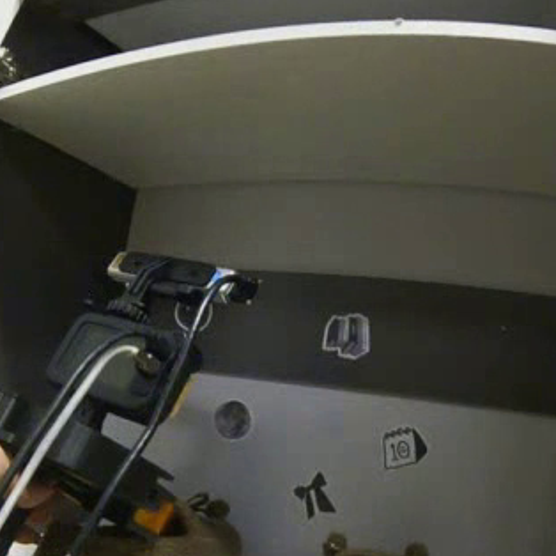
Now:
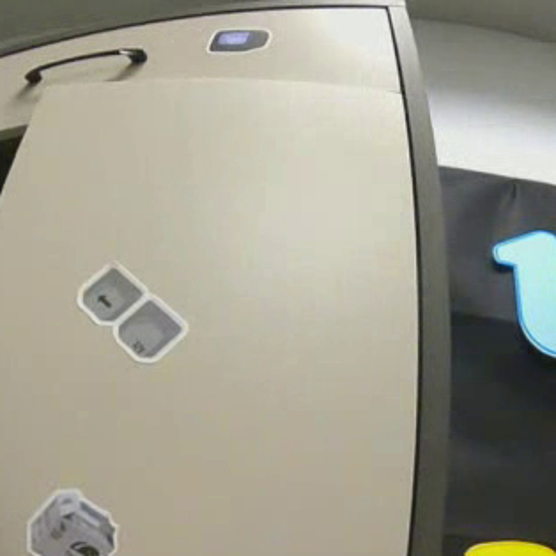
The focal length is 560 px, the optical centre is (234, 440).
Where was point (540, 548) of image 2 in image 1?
out of view
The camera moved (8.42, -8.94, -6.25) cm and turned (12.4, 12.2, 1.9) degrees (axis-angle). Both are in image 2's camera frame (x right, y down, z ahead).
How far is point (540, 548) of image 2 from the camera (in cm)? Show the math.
In image 1: out of view, so can't triangulate
Estimated depth ≈ 83.9 cm
